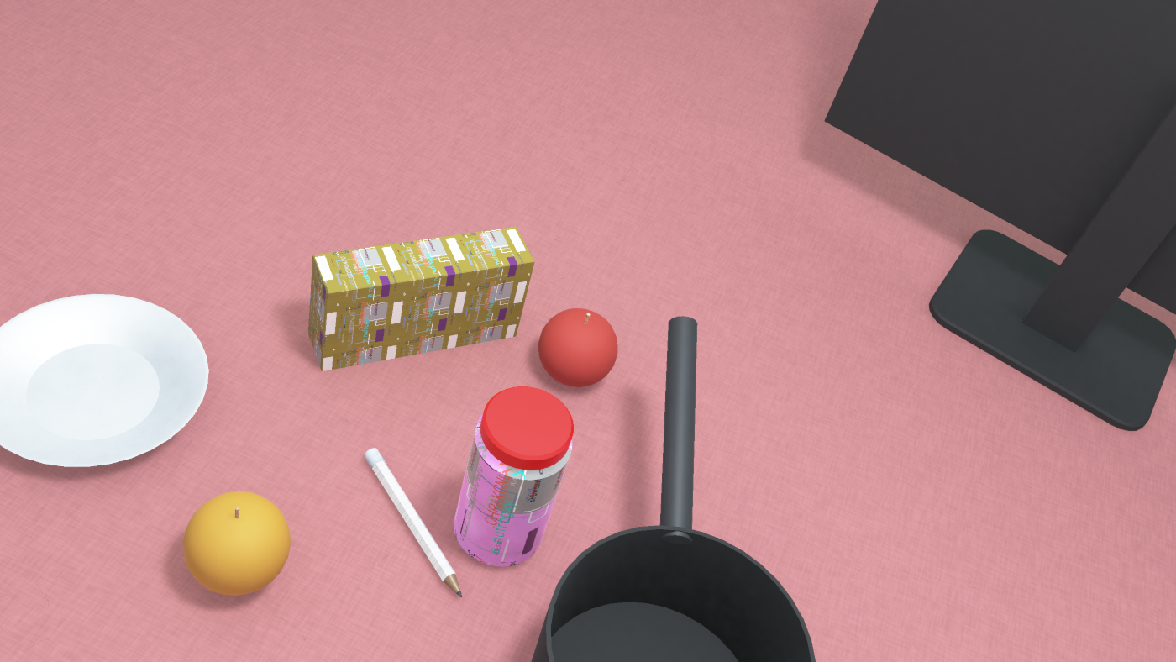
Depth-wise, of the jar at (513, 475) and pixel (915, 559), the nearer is the jar at (513, 475).
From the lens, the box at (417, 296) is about 90.2 centimetres away.
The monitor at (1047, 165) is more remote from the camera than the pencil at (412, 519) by 21.4 centimetres.
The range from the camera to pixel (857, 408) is 101.9 centimetres.
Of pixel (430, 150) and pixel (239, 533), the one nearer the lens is pixel (239, 533).
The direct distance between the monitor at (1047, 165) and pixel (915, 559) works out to 38.2 centimetres.
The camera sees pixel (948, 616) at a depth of 89.5 centimetres.
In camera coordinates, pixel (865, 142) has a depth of 114.1 centimetres.
